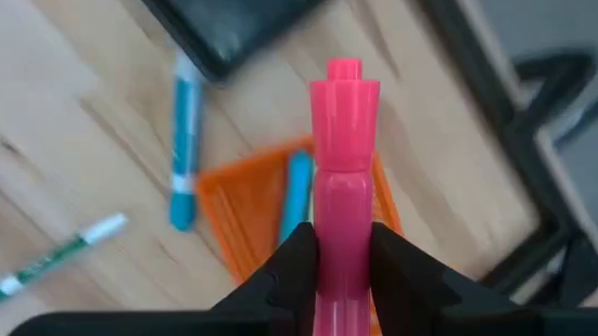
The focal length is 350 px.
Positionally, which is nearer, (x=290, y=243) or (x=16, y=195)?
(x=290, y=243)

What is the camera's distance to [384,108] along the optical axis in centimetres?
28.5

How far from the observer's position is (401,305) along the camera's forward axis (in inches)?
2.93

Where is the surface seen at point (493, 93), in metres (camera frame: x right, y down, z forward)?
(0.160, -0.061, 0.287)

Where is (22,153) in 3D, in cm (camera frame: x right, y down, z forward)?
(-18.4, -1.0, 23.8)

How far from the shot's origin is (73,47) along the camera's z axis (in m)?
0.237

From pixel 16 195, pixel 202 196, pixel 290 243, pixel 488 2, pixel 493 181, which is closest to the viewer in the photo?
pixel 290 243

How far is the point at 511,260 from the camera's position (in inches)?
12.49

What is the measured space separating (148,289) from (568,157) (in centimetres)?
148.1

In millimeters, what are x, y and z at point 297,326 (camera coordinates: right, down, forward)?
(0, 27, 60)

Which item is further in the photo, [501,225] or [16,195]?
[501,225]

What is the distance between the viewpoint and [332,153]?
0.303 ft

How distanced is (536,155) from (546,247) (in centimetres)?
8.9

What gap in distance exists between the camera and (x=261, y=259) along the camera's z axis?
27.7 cm

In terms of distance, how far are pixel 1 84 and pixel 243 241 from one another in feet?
0.623

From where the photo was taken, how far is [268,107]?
26.7 centimetres

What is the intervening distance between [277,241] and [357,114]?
20.3cm

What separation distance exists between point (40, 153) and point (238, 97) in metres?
0.138

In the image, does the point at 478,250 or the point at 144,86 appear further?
the point at 478,250

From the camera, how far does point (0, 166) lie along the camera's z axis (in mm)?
236

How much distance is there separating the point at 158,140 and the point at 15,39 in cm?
10.6

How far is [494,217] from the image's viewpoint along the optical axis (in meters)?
0.316

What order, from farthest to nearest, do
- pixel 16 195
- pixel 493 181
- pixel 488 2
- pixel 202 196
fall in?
pixel 488 2, pixel 493 181, pixel 16 195, pixel 202 196
